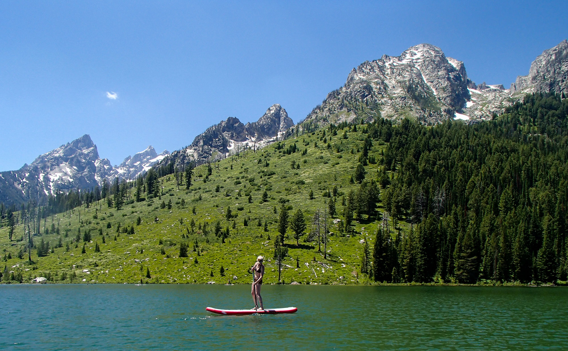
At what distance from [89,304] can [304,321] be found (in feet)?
103

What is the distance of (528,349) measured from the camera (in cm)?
2189

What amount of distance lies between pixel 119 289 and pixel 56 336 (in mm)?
52993

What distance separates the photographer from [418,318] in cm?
3328

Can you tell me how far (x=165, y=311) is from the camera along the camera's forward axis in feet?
123

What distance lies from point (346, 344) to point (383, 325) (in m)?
8.44

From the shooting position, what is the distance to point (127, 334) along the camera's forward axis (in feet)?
83.1

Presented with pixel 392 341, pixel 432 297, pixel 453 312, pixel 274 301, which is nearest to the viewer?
pixel 392 341

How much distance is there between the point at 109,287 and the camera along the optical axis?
254ft

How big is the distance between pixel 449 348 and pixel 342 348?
22.8 ft

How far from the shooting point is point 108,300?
49.7 meters

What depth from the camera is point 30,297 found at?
179 feet

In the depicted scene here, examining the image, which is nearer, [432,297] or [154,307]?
[154,307]

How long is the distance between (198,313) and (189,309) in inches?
176

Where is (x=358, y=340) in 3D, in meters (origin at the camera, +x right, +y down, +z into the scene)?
(5.00, 11.00, 23.23)

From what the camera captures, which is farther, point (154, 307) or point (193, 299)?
point (193, 299)

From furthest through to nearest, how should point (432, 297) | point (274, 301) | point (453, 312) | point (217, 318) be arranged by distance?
point (432, 297)
point (274, 301)
point (453, 312)
point (217, 318)

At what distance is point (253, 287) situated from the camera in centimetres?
3309

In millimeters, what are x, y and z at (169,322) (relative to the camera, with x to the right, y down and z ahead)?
(-9934, 12741, 30141)

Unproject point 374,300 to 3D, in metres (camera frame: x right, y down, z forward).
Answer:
(12.81, 17.68, 49.25)

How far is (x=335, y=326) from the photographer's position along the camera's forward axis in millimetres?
27875

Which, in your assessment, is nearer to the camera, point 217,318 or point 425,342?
point 425,342

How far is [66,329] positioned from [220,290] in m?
44.0
